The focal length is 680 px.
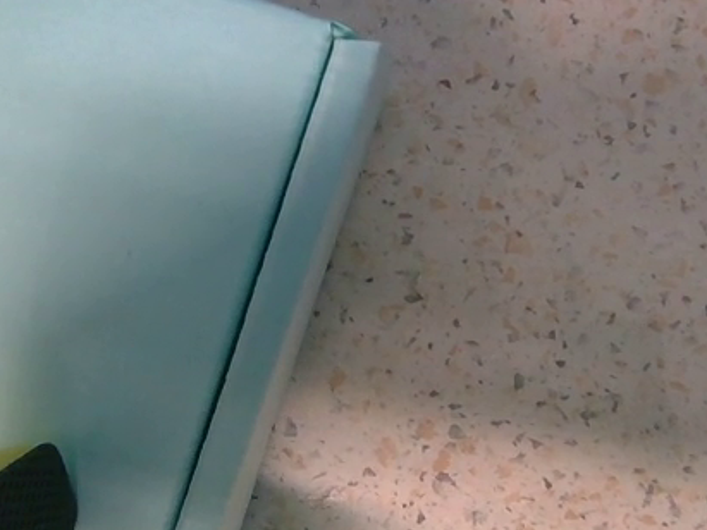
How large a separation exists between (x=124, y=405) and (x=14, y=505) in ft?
0.057

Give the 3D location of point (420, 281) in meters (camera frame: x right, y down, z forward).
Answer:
(0.013, 0.003, 0.133)

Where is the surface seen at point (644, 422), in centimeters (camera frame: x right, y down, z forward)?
(5.7, 3.1, 13.0)

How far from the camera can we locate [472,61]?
130 millimetres

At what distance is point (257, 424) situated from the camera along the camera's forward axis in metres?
0.096

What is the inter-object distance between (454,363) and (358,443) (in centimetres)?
2.5

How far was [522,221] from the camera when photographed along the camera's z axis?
5.13 inches

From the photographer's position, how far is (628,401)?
0.130 meters

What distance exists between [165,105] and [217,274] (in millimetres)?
24

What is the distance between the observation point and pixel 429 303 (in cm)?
13.3

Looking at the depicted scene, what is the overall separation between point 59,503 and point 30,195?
4.2cm

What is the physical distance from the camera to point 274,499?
0.139m

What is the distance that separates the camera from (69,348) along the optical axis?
0.096 metres

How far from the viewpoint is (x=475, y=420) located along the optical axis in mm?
134

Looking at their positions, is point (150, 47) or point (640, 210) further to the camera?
point (640, 210)

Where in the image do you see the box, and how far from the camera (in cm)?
(38,190), 9.5 cm

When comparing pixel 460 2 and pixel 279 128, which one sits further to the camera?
pixel 460 2
